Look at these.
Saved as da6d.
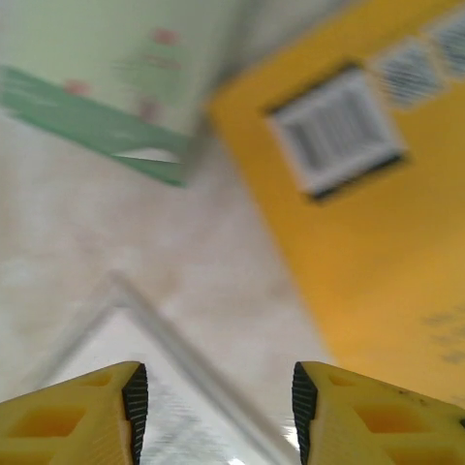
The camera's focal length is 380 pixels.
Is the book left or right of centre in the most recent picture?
left
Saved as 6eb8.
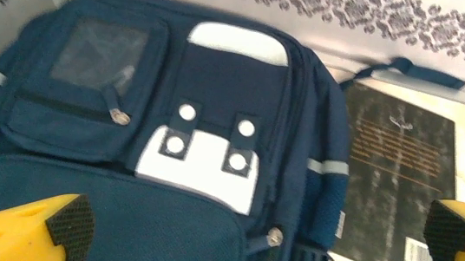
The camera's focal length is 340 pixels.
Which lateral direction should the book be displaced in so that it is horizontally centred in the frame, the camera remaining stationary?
left
